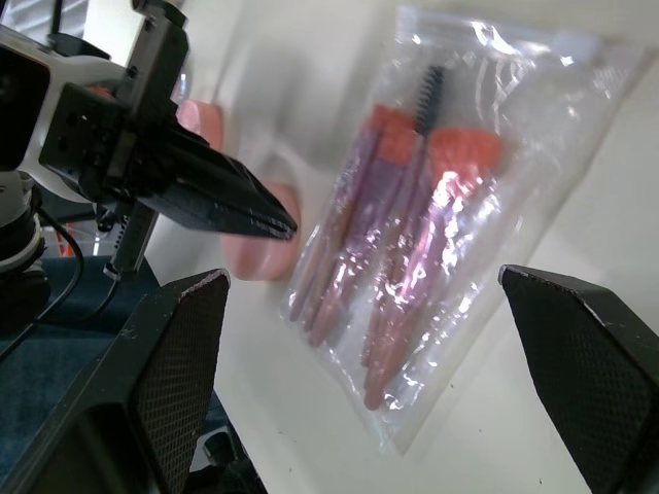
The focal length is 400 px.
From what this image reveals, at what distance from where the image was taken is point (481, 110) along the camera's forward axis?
0.132 metres

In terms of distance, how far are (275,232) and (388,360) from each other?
64 millimetres

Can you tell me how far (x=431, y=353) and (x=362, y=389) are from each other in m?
0.039

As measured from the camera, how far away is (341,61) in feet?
0.611

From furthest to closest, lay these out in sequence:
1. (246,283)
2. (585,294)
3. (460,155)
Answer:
(246,283) > (460,155) > (585,294)

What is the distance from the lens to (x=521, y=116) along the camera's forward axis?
123 mm

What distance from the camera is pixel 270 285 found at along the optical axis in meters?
0.217

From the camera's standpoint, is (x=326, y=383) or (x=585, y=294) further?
(x=326, y=383)

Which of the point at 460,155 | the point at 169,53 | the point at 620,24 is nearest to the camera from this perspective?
the point at 620,24

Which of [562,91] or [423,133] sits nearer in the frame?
[562,91]

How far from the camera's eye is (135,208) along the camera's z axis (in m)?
0.175

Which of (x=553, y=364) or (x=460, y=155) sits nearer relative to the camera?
(x=553, y=364)

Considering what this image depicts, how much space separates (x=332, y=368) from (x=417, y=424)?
0.047 meters

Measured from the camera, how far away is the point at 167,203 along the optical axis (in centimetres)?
15.8

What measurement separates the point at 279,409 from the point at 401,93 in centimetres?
16.2

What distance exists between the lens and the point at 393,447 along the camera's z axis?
15.3 cm

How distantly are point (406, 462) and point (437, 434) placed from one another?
0.019m

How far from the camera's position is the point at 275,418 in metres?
0.210

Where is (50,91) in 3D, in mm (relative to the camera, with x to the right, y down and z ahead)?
(-109, -59, 154)

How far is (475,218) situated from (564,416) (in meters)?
0.068

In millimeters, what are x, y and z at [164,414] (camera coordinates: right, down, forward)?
(-27, 27, 64)

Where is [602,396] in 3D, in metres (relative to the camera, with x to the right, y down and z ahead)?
(0.045, 0.025, 0.066)

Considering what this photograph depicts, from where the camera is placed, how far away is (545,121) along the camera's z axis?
118 millimetres
